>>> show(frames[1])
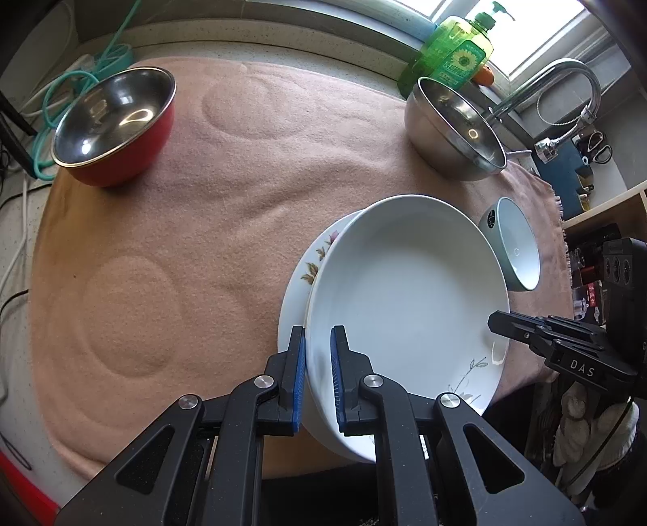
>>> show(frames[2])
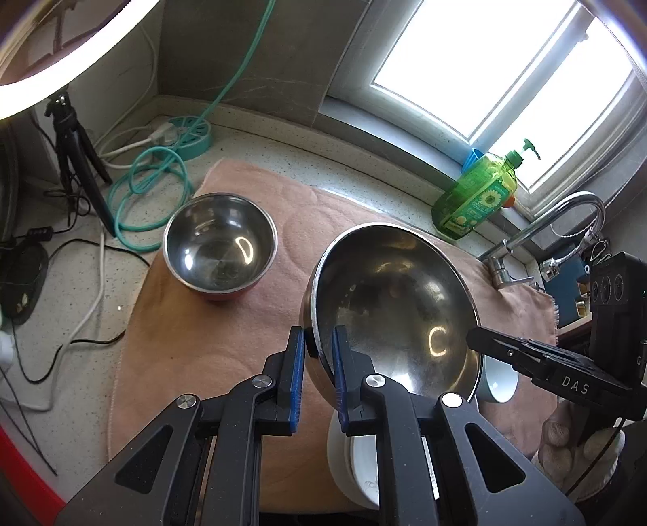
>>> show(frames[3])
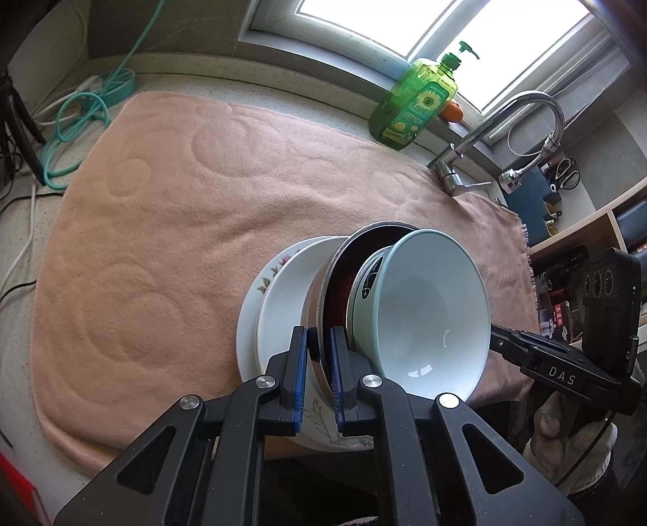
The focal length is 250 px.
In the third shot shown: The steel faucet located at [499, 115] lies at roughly 28.1 centimetres from the camera.
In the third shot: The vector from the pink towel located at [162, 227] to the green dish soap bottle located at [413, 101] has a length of 43.4 centimetres.
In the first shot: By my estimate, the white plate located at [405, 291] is 17.1 centimetres from the camera.
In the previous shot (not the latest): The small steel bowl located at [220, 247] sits 25.4 centimetres from the camera.
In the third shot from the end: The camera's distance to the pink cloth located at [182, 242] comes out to 15.7 centimetres.
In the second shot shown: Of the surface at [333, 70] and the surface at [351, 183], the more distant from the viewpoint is the surface at [351, 183].
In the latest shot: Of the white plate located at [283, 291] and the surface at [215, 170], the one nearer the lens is the white plate located at [283, 291].
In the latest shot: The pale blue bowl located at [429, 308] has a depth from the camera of 16.3 centimetres.
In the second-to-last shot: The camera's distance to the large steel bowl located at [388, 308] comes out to 18.0 centimetres.
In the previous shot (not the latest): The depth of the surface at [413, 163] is 46.0 centimetres.
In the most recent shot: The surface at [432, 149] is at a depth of 54.2 centimetres.
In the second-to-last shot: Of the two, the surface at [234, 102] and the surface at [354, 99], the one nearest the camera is the surface at [234, 102].
